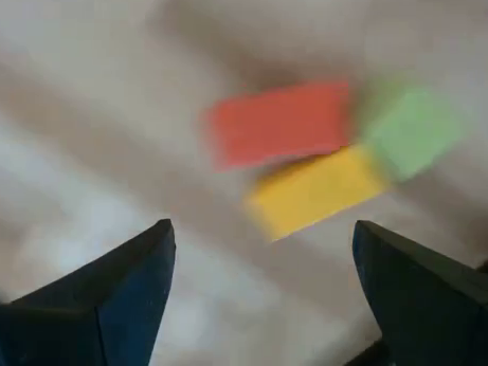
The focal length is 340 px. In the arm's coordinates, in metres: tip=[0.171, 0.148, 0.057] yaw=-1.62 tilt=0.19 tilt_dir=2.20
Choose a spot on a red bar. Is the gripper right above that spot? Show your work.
Red bar: pixel (282, 120)
Where the gripper would land: (274, 166)
Error right in the image: about 0.002 m
Error up in the image: about 0.021 m
Image right, in the arm's axes = (cos(yaw), sin(yaw)) = (cos(-1.62), sin(-1.62)) = (-0.049, -0.999)
Image up, in the arm's axes = (-sin(yaw), cos(yaw)) = (0.999, -0.049)
Move = error right * image right + error up * image up = 0.002 * (-0.049, -0.999) + 0.021 * (0.999, -0.049) = (0.021, -0.003) m
Goal = tip + move = (0.171, 0.148) + (0.021, -0.003) = (0.192, 0.145) m
Distance to move = sqrt(0.021^2 + (-0.003)^2) = 0.021 m
Lined up (within 0.02 m)? 0.021 >= 0.02, so no
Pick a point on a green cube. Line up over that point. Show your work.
Green cube: pixel (411, 128)
Where the gripper would land: (274, 166)
Error right in the image: about 0.061 m
Error up in the image: about 0.014 m
Image right, in the arm's axes = (cos(yaw), sin(yaw)) = (cos(-1.62), sin(-1.62)) = (-0.049, -0.999)
Image up, in the arm's axes = (-sin(yaw), cos(yaw)) = (0.999, -0.049)
Move = error right * image right + error up * image up = 0.061 * (-0.049, -0.999) + 0.014 * (0.999, -0.049) = (0.011, -0.062) m
Goal = tip + move = (0.171, 0.148) + (0.011, -0.062) = (0.182, 0.086) m
Distance to move = sqrt(0.011^2 + (-0.062)^2) = 0.063 m
Lined up before moving (within 0.02 m)? 0.063 >= 0.02, so no
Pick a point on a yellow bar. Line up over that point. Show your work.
Yellow bar: pixel (317, 189)
Where the gripper would land: (274, 166)
Error right in the image: about 0.020 m
Error up in the image: about -0.012 m
Image right, in the arm's axes = (cos(yaw), sin(yaw)) = (cos(-1.62), sin(-1.62)) = (-0.049, -0.999)
Image up, in the arm's axes = (-sin(yaw), cos(yaw)) = (0.999, -0.049)
Move = error right * image right + error up * image up = 0.020 * (-0.049, -0.999) + (-0.012) * (0.999, -0.049) = (-0.013, -0.019) m
Goal = tip + move = (0.171, 0.148) + (-0.013, -0.019) = (0.158, 0.129) m
Distance to move = sqrt((-0.013)^2 + (-0.019)^2) = 0.023 m
Lined up before moving (within 0.02 m)? 0.023 >= 0.02, so no
